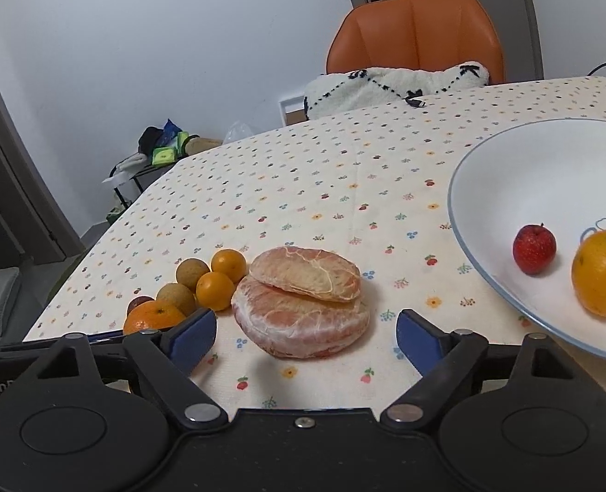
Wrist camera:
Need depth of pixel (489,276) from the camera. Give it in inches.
4.7

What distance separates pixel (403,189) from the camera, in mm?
260

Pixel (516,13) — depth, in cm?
112.2

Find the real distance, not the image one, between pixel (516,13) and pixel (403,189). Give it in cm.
164.8

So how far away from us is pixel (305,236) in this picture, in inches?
10.0

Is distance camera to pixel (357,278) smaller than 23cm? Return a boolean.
true

